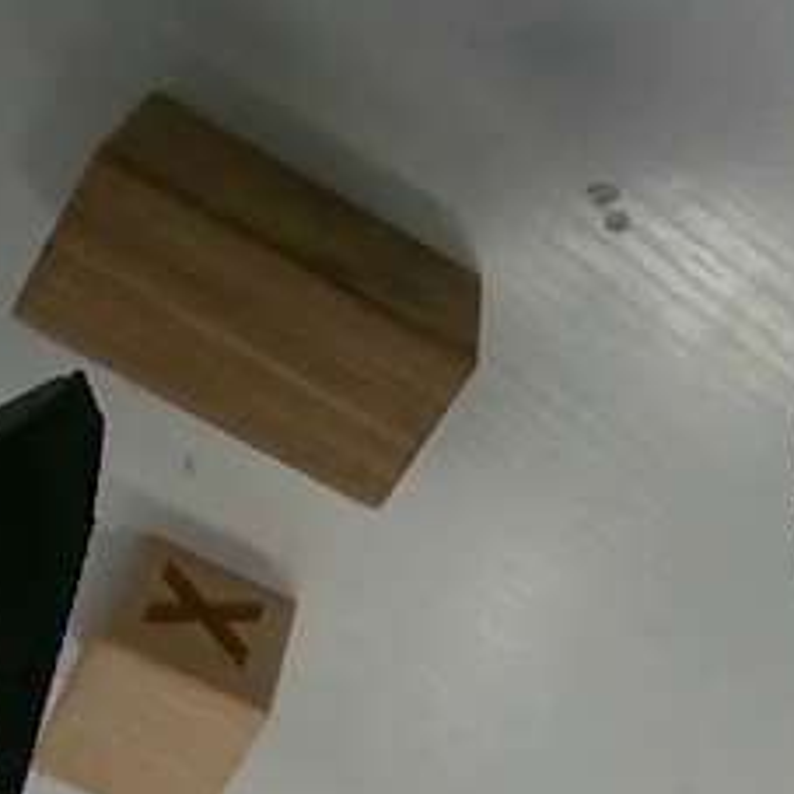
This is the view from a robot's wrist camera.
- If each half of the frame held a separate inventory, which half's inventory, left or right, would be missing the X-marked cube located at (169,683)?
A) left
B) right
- B
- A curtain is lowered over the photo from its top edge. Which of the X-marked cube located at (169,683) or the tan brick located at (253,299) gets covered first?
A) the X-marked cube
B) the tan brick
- B
